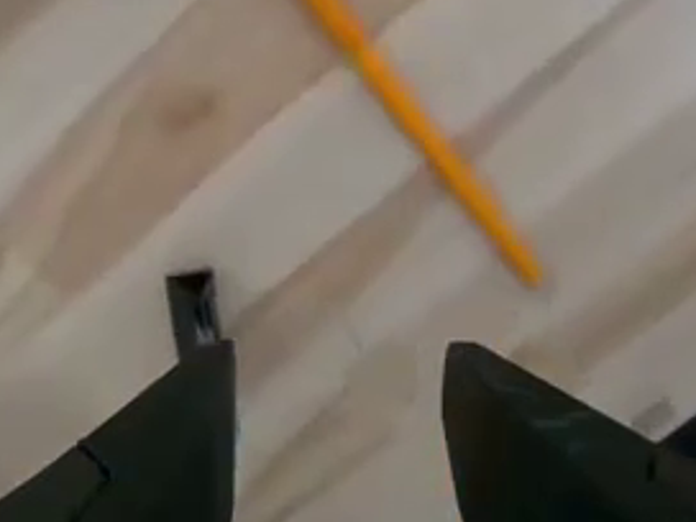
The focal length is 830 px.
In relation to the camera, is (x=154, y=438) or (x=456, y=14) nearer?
(x=154, y=438)

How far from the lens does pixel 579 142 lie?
236 millimetres

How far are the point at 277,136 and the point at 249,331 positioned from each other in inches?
2.44

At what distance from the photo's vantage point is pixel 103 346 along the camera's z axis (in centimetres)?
23.2

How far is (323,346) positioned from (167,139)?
0.274 ft

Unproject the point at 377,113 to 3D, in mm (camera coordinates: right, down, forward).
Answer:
(7, -38, 215)

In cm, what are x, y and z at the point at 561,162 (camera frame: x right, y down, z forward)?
(5.9, -2.8, 23.8)

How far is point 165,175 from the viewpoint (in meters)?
0.21

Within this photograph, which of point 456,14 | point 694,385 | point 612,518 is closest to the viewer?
point 612,518

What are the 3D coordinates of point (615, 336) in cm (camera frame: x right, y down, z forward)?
(8.6, 2.4, 28.1)

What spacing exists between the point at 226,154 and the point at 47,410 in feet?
0.32

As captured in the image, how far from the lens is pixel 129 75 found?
7.56 inches

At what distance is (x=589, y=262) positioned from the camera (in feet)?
0.85

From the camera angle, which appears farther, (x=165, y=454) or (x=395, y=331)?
(x=395, y=331)

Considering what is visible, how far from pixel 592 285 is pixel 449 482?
0.09 m

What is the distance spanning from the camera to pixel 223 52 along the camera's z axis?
19.5 cm

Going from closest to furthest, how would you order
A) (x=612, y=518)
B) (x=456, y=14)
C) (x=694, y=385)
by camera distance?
(x=612, y=518) < (x=456, y=14) < (x=694, y=385)

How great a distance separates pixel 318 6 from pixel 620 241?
0.403 ft

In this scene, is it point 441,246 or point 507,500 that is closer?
point 507,500

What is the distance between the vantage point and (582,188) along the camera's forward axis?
24.5cm

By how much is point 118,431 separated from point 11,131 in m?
0.14

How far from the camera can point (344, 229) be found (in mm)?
231

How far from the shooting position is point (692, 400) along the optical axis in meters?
0.31
